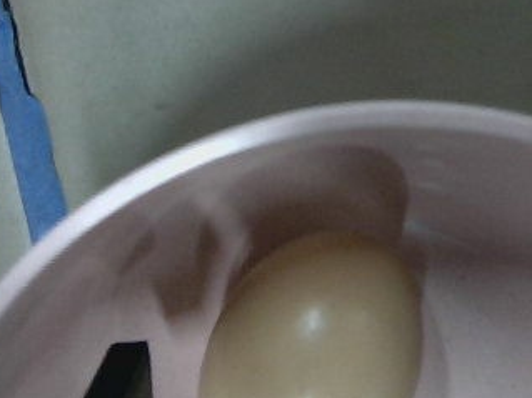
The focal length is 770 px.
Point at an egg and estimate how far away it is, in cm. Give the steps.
Position in the image: (312, 365)
Edges: (204, 358), (419, 358)
Apparent size = 419 - 204 = 215 px
Real size ~ 4.2 cm
Depth = focal length * real size / apparent size = 770 * 4.2 / 215 = 15.0 cm
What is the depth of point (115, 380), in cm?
13.3
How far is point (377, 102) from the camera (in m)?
0.176
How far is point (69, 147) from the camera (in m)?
0.178
